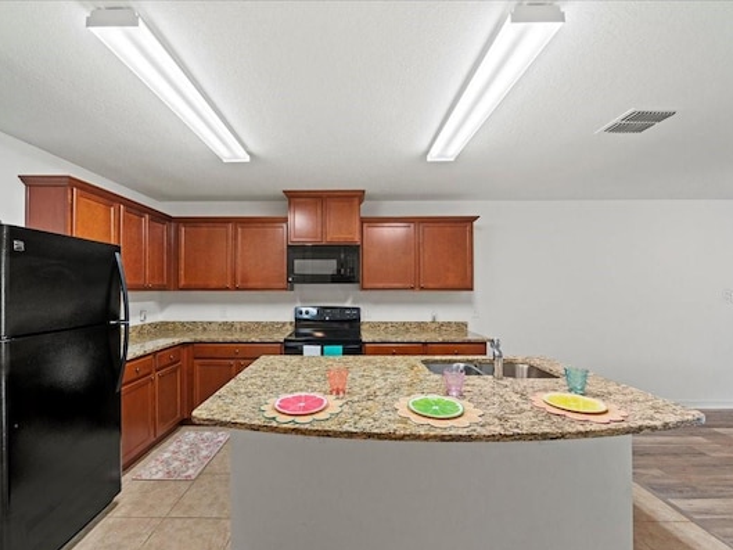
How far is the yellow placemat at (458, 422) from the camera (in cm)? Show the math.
Edges: (394, 407), (482, 417)
Physical size ≈ 33.6 cm
Size in pixels = sqrt((482 - 394)^2 + (417 - 407)^2) = 89 px
Focal length ≈ 400 px
Distance from the camera = focal length * physical size / size in pixels = 400 * 33.6 / 89 = 151.0 cm
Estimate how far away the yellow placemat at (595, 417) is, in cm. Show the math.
Edges: (530, 398), (626, 416)
Physical size ≈ 37.9 cm
Size in pixels = sqrt((626 - 530)^2 + (416 - 398)^2) = 98 px
Distance from the camera = focal length * physical size / size in pixels = 400 * 37.9 / 98 = 154.7 cm
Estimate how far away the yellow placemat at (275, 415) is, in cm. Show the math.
Edges: (260, 409), (344, 406)
Physical size ≈ 33.0 cm
Size in pixels = sqrt((344 - 260)^2 + (409 - 406)^2) = 84 px
Distance from the camera = focal length * physical size / size in pixels = 400 * 33.0 / 84 = 157.1 cm
